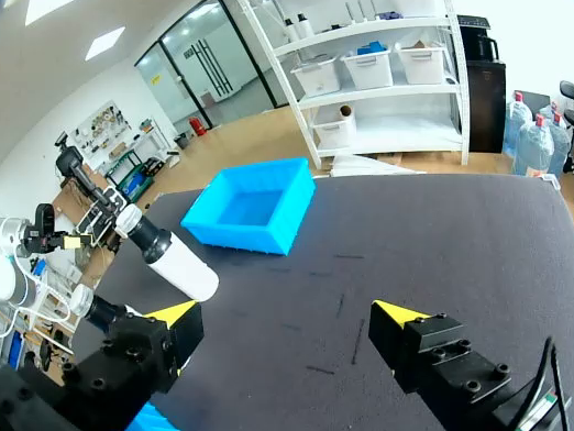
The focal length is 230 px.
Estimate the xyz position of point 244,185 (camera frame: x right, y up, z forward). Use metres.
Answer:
(-0.096, 0.069, 0.522)

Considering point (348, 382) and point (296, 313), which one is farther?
point (296, 313)

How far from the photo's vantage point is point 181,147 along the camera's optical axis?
13.899ft

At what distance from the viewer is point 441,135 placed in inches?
49.03

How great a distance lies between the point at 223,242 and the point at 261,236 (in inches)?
4.42

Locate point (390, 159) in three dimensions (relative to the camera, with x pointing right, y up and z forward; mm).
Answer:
(710, 389, 1460)

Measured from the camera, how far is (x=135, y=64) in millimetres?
3393

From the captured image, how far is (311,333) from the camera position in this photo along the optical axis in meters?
0.264

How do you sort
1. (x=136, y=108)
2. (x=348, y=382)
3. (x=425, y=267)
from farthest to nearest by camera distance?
(x=136, y=108)
(x=425, y=267)
(x=348, y=382)

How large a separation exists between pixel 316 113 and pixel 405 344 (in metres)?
1.777

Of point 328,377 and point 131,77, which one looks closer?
point 328,377

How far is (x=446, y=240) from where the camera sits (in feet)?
0.878

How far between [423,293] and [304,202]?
0.811ft

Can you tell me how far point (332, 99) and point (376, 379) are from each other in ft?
4.709

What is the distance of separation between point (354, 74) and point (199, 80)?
11.704 ft

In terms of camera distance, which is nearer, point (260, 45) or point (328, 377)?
point (328, 377)

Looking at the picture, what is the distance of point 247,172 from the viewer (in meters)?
0.489

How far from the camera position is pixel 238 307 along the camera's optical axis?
0.337 meters

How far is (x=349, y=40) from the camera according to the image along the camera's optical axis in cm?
127.7

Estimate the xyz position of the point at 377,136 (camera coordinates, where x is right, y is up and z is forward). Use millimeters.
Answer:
(634, 562, 1492)

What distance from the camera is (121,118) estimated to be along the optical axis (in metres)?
3.479

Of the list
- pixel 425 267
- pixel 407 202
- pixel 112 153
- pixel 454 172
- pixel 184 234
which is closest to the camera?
pixel 425 267

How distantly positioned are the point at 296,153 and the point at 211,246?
1.914 m
